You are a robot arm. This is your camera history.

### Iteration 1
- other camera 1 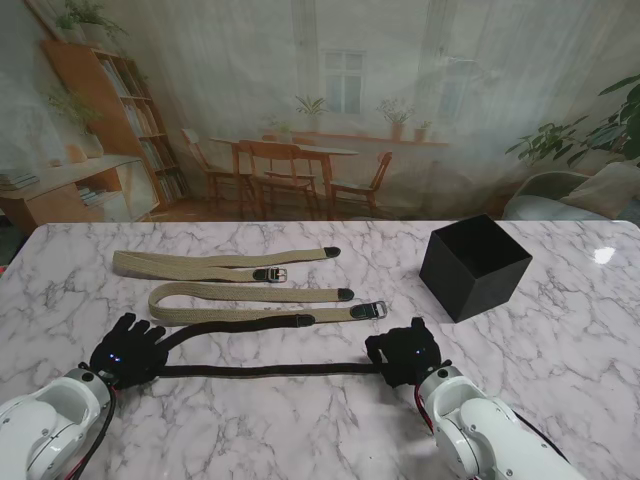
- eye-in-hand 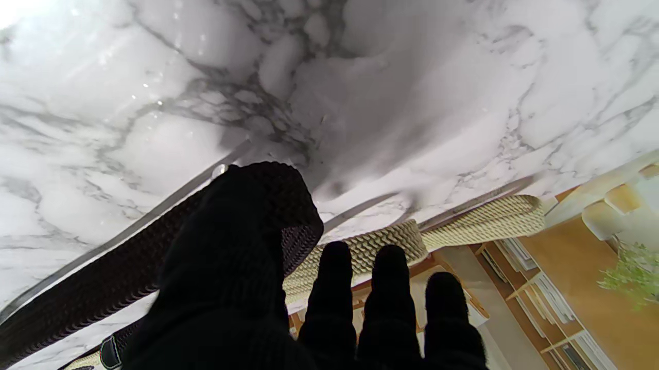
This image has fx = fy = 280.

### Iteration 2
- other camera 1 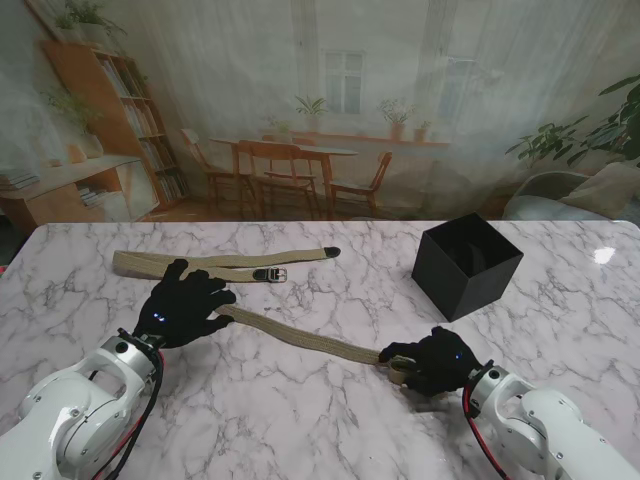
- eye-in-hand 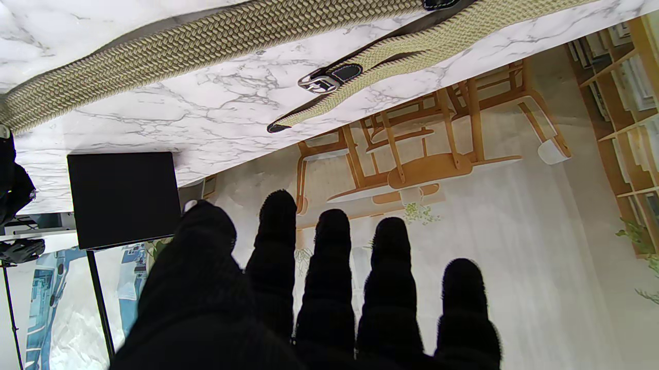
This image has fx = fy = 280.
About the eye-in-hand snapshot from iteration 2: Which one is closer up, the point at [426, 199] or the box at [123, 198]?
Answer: the box at [123, 198]
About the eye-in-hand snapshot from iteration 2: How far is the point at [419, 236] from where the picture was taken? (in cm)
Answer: 61.8 centimetres
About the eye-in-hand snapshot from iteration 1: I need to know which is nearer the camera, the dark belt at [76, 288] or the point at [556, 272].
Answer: the dark belt at [76, 288]
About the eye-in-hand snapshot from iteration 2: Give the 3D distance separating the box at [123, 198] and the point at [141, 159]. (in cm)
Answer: 7.2 centimetres
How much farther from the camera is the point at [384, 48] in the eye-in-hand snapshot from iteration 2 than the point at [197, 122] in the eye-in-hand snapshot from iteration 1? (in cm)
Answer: 18.4 centimetres
